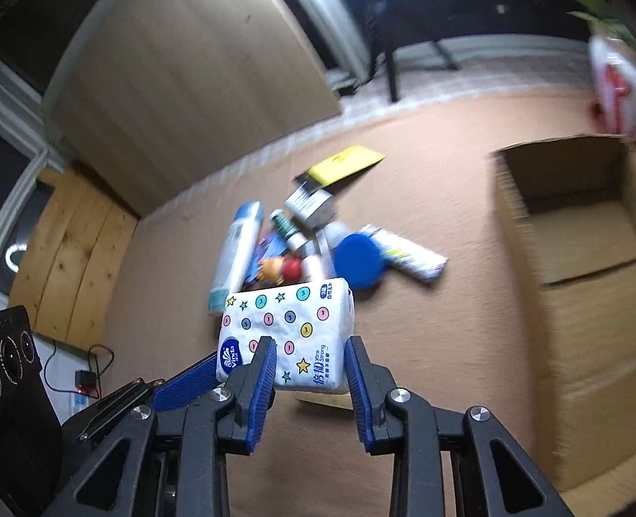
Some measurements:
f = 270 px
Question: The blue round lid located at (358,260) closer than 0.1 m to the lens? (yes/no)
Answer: no

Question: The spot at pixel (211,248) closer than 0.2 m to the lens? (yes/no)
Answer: no

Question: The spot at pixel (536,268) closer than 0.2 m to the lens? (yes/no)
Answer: yes

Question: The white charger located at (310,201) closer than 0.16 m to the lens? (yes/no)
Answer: no

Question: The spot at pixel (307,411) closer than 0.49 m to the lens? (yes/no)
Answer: yes

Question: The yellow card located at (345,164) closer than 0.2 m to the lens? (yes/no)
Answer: no

